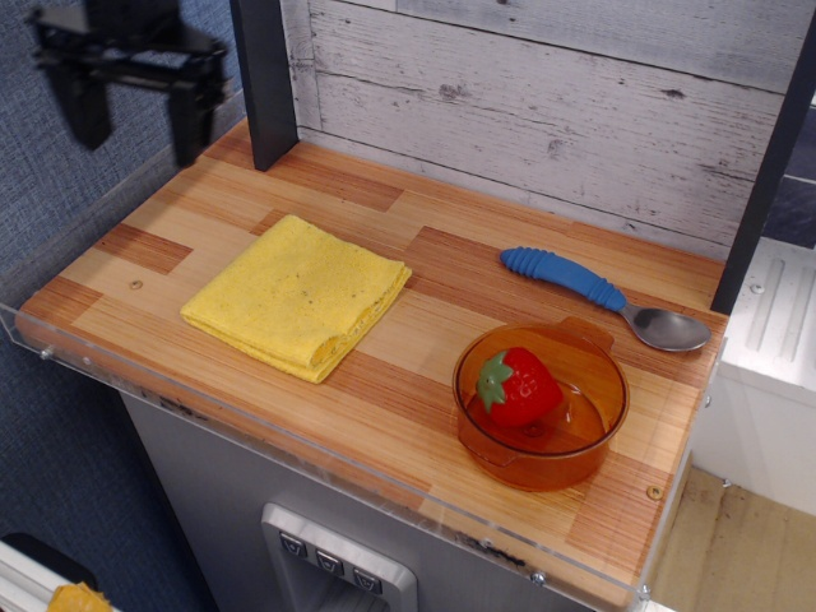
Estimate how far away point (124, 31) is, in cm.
36.2
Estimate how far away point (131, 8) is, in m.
0.35
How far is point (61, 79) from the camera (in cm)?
38.3
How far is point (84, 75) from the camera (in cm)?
39.1
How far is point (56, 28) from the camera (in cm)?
37.2
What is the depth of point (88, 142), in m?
0.41
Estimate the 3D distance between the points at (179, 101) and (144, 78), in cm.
2.4
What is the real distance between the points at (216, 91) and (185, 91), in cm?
1.5
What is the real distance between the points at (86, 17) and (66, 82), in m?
0.04
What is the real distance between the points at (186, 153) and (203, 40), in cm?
5.8
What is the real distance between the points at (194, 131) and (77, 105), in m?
0.06
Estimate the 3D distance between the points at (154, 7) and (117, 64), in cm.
3.7
